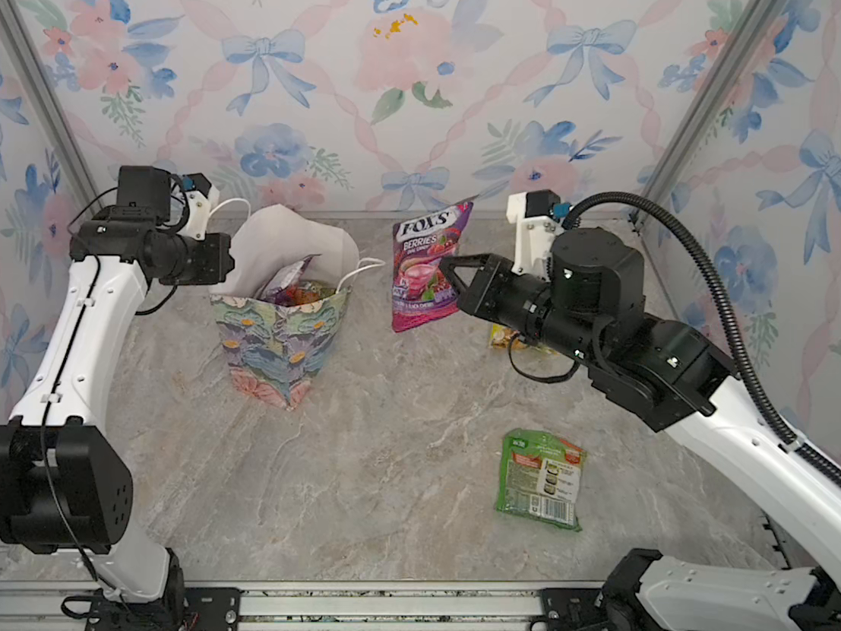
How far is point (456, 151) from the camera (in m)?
1.15
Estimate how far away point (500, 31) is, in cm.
96.1
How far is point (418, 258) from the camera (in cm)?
70.3
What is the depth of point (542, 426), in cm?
93.6
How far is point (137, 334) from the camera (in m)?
1.04
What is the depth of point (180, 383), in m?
0.98
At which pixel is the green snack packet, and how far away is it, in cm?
(542, 474), 87.4 cm
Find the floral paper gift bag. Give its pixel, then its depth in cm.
(279, 349), 82.5 cm
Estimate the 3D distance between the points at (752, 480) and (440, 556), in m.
0.47
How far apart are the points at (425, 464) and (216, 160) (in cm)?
70.9
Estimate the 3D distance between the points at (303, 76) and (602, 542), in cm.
89.0
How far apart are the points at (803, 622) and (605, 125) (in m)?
0.86
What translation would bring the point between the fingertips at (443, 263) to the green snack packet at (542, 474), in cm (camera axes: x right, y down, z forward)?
19.1, 32.2, 20.7
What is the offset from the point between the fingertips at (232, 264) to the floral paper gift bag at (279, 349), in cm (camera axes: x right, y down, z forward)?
7.1, 12.4, -1.2
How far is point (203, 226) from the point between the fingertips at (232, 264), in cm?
10.8
